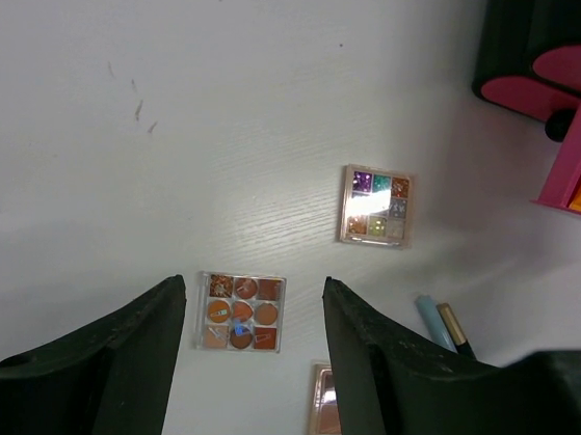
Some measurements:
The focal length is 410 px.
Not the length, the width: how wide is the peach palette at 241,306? 2.8 inches.
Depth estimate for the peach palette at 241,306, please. 13.6 inches.
